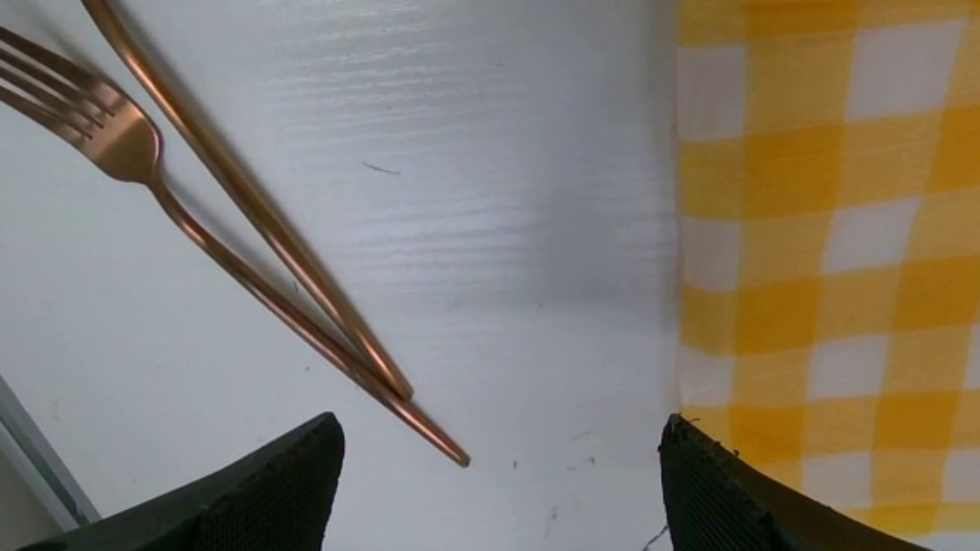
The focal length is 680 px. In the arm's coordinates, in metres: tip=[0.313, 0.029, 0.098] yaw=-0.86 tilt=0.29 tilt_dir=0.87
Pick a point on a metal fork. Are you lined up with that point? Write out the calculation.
Metal fork: pixel (78, 105)
Where the gripper would land: (519, 250)
Offset right in the picture ≈ -0.131 m
Offset up in the picture ≈ 0.046 m
Picture right, in the arm's axes = (cos(yaw), sin(yaw)) = (cos(-0.86), sin(-0.86)) = (0.652, -0.758)
Picture up, in the arm's axes = (-sin(yaw), cos(yaw)) = (0.758, 0.652)
Move = offset right × picture right + offset up × picture up = -0.131 × (0.652, -0.758) + 0.046 × (0.758, 0.652) = (-0.051, 0.129) m
Goal = tip + move = (0.313, 0.029) + (-0.051, 0.129) = (0.262, 0.158) m
Distance to move = √((-0.051)² + 0.129²) = 0.139 m
Lined up (within 0.02 m)? 0.139 ≥ 0.02, so no
